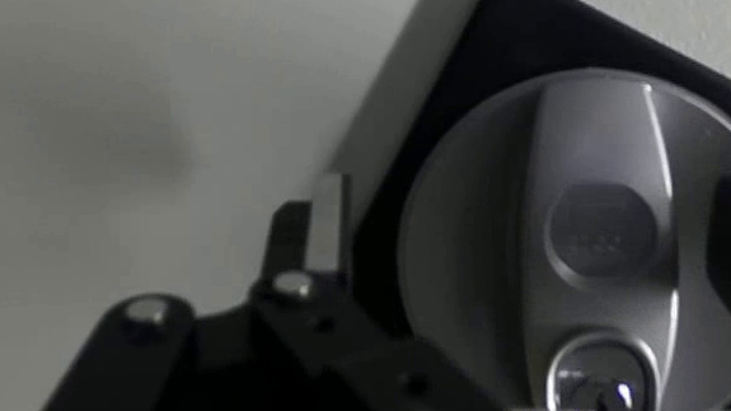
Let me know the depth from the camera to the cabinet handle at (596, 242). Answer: Approx. 0.165 m.
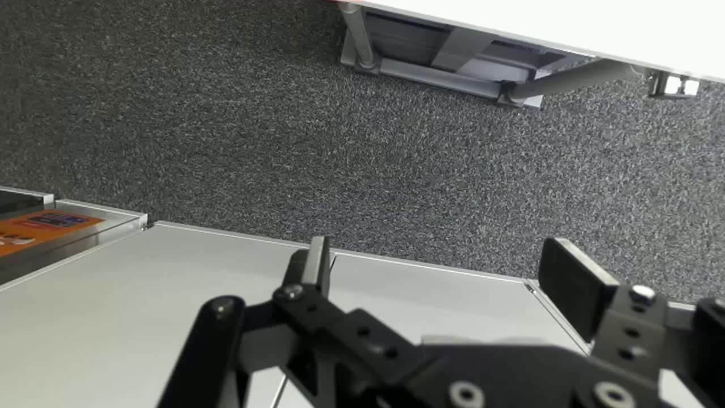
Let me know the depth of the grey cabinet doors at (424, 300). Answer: Approx. 1.009 m.
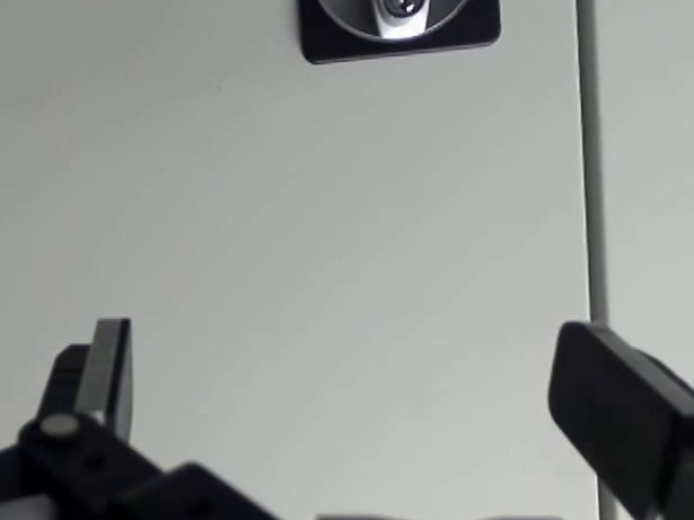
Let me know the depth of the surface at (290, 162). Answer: Approx. 0.362 m.
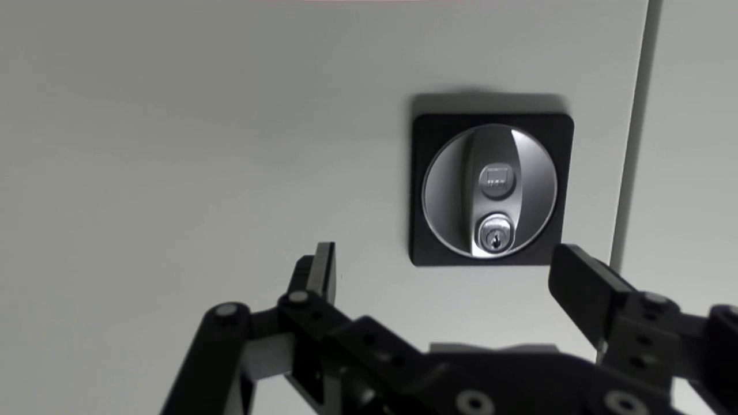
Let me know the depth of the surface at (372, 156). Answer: Approx. 0.216 m.
